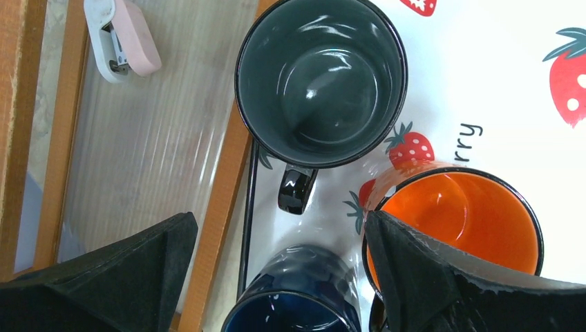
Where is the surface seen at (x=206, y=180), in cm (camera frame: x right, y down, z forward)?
(-8.2, 1.0, 26.7)

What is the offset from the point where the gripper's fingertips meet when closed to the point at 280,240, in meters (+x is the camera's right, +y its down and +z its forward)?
(-0.007, 0.037, 0.112)

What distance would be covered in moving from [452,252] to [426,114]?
0.524 ft

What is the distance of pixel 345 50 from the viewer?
0.223 metres

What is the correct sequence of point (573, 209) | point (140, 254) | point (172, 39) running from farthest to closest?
1. point (172, 39)
2. point (573, 209)
3. point (140, 254)

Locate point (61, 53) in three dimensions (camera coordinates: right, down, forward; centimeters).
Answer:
(-21.6, -10.5, 26.9)

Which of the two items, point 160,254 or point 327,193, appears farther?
point 327,193

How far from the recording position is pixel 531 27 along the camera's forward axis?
0.205 meters

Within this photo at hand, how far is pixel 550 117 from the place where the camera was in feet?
0.689

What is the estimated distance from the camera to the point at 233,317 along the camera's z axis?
181 millimetres

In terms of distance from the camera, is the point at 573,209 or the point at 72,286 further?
the point at 573,209

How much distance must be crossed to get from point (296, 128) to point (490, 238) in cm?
15.7

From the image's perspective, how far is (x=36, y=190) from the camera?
0.302 meters

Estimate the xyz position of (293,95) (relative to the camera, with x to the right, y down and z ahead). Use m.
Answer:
(-0.003, -0.059, 0.237)

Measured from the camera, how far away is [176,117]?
0.872 ft

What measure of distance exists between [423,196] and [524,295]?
189mm

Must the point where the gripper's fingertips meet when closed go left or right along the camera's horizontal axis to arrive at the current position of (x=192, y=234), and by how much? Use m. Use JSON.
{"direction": "left", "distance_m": 0.044}

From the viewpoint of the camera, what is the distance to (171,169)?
0.273 metres

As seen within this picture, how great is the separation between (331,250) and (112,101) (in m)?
0.241

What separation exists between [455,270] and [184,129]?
0.245 meters

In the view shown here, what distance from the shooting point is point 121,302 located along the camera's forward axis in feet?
0.286

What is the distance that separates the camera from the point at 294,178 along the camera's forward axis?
17.3 cm

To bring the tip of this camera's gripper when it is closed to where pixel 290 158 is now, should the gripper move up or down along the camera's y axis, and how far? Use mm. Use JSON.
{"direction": "up", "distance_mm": 31}

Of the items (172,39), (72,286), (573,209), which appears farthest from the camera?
(172,39)

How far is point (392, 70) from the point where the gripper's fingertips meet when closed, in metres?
0.094

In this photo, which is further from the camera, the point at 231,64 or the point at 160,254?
the point at 231,64

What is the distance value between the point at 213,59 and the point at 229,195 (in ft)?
0.382
